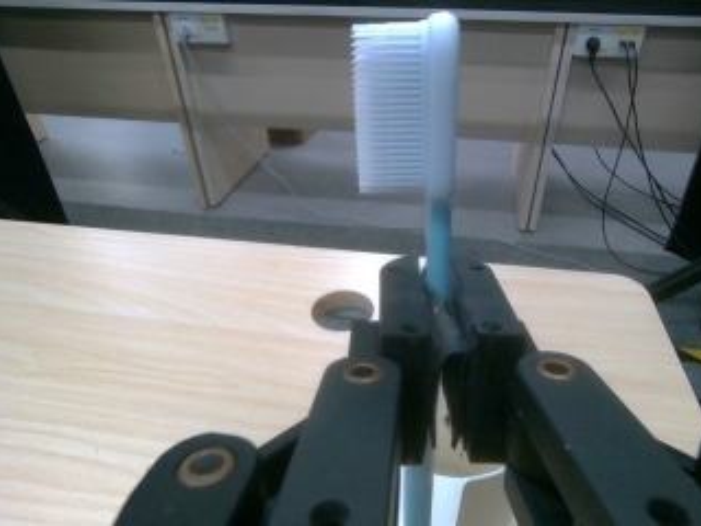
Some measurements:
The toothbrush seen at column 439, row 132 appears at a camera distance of 7.8 cm.
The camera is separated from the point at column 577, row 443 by 5.4 cm.
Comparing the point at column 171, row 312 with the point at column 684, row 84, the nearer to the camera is the point at column 171, row 312.
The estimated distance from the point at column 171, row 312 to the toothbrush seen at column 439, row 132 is 35.9 cm.
